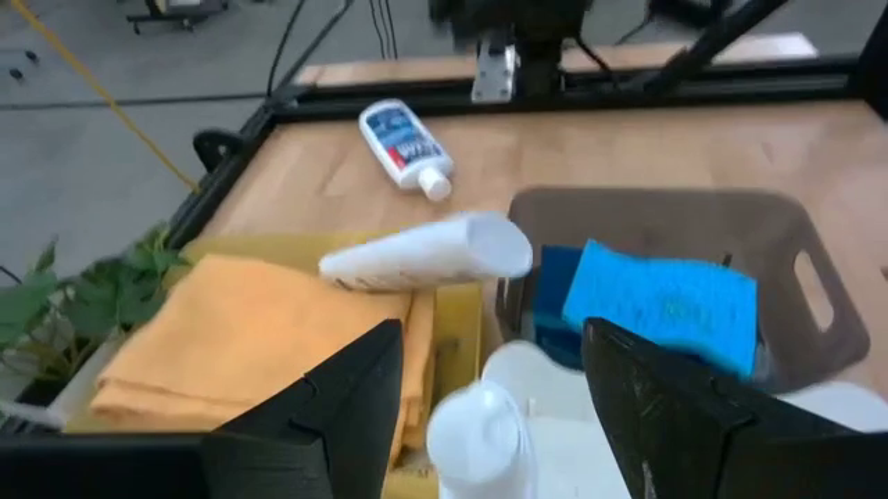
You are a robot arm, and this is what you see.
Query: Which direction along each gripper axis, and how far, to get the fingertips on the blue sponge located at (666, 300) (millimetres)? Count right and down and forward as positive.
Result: [118, 60, 142]
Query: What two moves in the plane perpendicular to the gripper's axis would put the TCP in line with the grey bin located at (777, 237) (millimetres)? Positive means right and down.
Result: [216, 39]
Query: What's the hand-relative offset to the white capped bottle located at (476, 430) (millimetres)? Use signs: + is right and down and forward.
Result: [-2, 29, -1]
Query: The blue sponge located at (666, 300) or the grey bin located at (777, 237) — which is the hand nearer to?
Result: blue sponge
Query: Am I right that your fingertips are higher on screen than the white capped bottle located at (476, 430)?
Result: yes
